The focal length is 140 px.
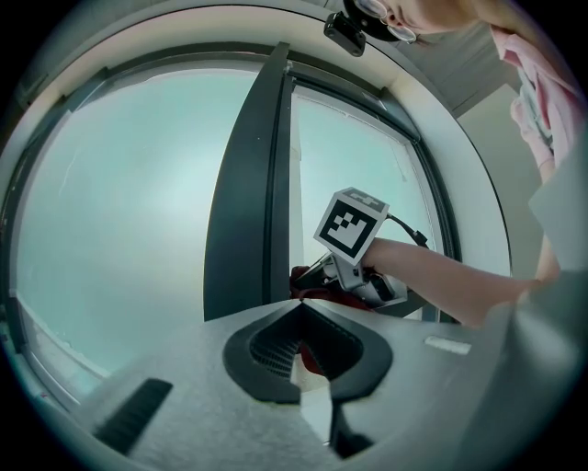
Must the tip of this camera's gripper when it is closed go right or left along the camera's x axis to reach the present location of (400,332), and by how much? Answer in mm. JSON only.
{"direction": "right", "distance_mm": 44}

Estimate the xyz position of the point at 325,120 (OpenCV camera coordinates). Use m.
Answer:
(0.127, -0.509, 0.516)

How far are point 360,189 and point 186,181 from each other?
1.679 feet

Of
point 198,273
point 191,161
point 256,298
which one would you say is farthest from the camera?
point 191,161

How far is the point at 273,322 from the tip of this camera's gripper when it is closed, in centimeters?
4.2

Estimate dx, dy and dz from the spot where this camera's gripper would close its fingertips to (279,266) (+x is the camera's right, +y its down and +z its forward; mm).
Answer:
(-35, -3, 96)

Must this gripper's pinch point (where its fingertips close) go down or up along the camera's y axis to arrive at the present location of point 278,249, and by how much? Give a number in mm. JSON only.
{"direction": "up", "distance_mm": 28}

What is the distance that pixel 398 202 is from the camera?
49.6 centimetres

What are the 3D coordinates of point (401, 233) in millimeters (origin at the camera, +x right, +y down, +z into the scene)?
(386, 0, 447)

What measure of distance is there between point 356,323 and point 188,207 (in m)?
0.358

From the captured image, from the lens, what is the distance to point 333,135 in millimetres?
490

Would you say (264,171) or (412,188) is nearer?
(264,171)

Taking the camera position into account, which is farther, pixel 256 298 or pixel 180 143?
pixel 180 143

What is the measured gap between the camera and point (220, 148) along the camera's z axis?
1.059 feet

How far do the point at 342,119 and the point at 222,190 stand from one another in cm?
67.8

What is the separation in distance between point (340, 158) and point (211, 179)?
1.383 ft

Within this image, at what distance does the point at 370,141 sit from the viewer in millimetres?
583

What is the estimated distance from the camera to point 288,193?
249mm

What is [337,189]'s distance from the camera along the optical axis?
40.5 cm

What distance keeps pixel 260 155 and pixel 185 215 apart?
0.212 m

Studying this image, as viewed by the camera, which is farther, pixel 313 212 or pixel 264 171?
pixel 313 212

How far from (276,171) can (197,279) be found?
26.7 cm

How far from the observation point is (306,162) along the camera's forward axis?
399 millimetres

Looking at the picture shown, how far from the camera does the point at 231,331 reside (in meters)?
0.061

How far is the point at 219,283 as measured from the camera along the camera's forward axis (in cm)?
14.9

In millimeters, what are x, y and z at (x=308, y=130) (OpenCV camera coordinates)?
(41, -390, 454)

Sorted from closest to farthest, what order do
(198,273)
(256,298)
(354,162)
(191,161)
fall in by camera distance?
1. (256,298)
2. (198,273)
3. (191,161)
4. (354,162)
